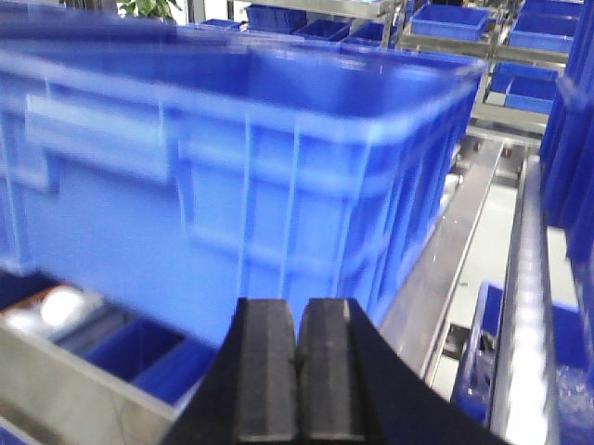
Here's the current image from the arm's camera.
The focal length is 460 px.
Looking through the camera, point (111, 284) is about 12.5 in away.
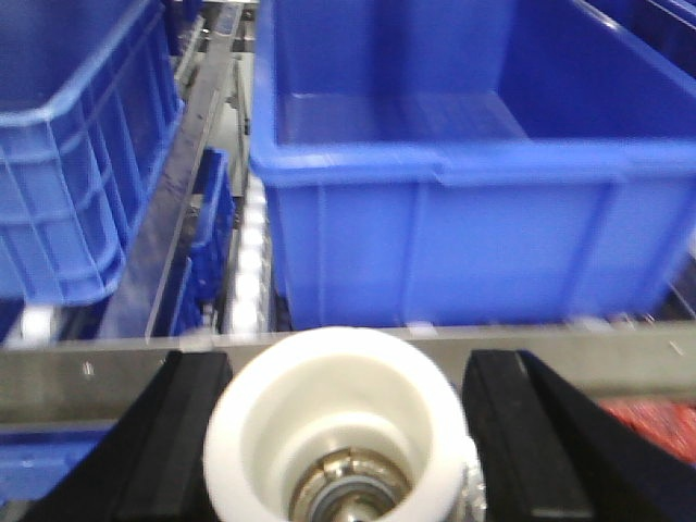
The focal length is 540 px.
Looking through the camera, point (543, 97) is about 25.4 in away.
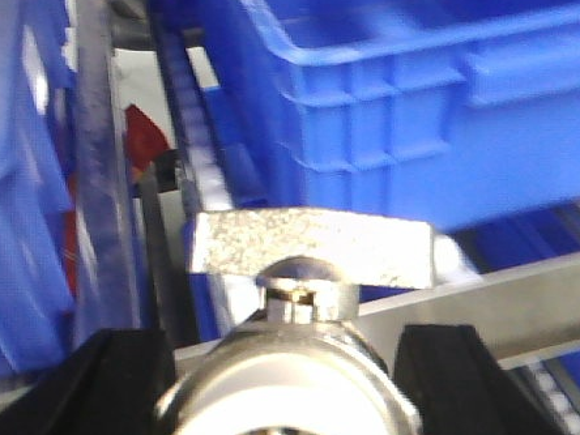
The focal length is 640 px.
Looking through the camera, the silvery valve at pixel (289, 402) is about 3.8 in away.
